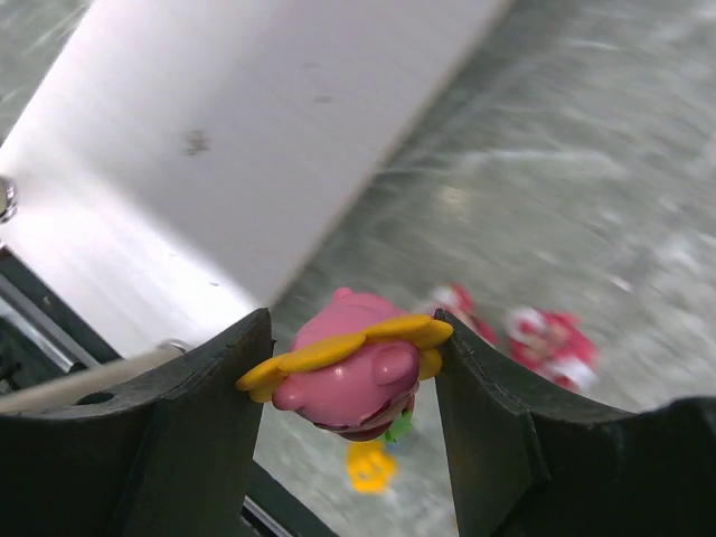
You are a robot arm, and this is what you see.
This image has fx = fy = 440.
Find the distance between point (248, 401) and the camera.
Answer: Point (248, 401) lies at roughly 12 cm from the camera.
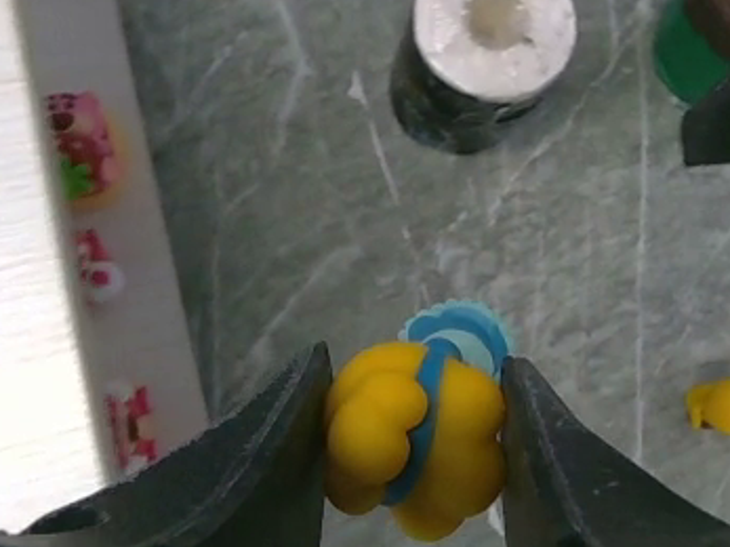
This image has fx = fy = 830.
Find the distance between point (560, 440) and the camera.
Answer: Point (560, 440) lies at roughly 10 cm from the camera.
